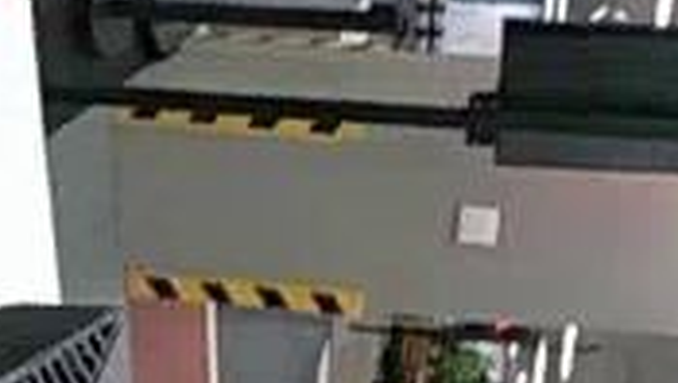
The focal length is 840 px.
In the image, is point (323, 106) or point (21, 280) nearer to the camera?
point (21, 280)

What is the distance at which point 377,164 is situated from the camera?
2.621 metres

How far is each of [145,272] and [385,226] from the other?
2.713 ft

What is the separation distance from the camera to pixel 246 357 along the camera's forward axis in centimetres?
459.5

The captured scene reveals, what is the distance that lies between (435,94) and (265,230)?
2.333ft

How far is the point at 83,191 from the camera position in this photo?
2535 millimetres

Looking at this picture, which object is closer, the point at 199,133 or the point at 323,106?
the point at 323,106

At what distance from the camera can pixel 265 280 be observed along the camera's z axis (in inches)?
112.88

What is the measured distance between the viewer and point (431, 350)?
36.315 feet

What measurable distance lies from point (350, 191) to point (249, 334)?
210.6 centimetres

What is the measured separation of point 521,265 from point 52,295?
210.9 cm

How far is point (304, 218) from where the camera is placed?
274.9cm

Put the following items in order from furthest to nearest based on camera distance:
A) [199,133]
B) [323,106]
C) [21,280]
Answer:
[199,133] > [323,106] > [21,280]

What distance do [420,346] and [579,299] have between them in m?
8.474

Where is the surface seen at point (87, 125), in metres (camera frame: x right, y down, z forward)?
(-0.728, -0.199, 2.519)

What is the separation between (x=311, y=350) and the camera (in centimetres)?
647.2

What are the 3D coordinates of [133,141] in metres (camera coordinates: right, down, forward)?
(-0.642, -0.166, 2.725)

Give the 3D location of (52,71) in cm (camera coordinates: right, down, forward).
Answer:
(-76.1, -32.6, 229.7)

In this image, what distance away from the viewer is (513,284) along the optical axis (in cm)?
273.6

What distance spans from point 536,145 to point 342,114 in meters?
0.431

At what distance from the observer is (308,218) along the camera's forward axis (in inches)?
108.17

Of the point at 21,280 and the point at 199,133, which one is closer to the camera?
the point at 21,280

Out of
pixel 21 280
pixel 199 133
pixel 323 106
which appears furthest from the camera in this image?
pixel 199 133
